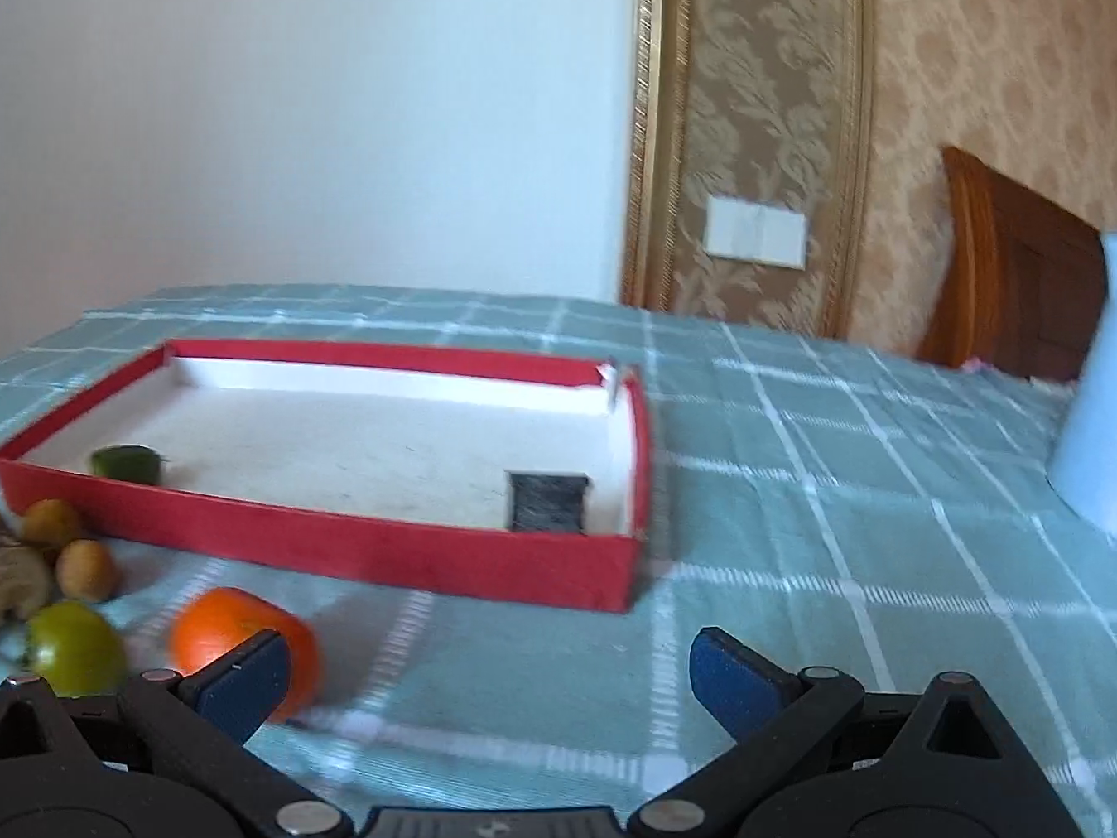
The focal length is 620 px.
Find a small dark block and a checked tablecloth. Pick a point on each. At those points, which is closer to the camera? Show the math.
Small dark block: pixel (548, 498), depth ~ 23.7 cm
Checked tablecloth: pixel (787, 513), depth ~ 29.6 cm
Compare the depths: 23.7 < 29.6
Answer: small dark block
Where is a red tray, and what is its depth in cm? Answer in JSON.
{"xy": [348, 541], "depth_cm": 22.5}
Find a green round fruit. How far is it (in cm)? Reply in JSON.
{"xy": [73, 648], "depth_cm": 15.8}
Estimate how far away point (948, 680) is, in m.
0.074
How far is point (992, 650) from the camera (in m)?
0.201
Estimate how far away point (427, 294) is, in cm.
68.9
